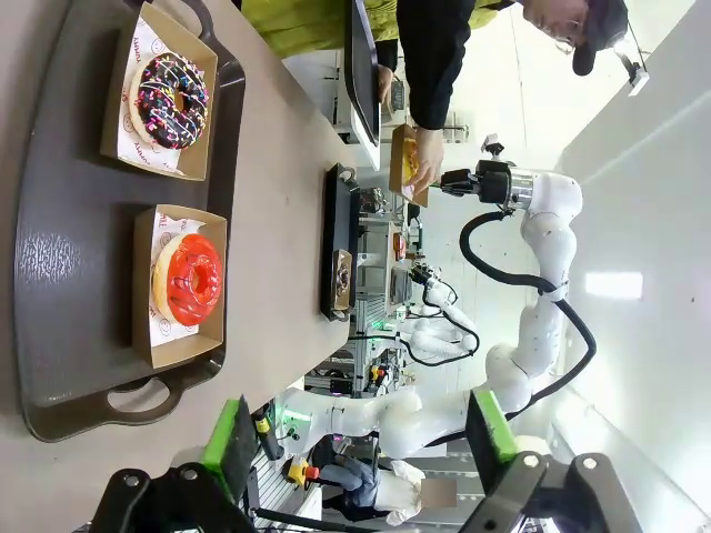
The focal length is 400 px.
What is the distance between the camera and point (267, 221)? ~633mm
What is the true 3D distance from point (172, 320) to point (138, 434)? ~123mm
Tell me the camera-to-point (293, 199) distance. ~742mm
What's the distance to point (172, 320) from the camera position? ~368mm
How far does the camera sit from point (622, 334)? ~2561mm
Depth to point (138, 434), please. ~338mm
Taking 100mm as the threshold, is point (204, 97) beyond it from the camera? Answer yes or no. Yes
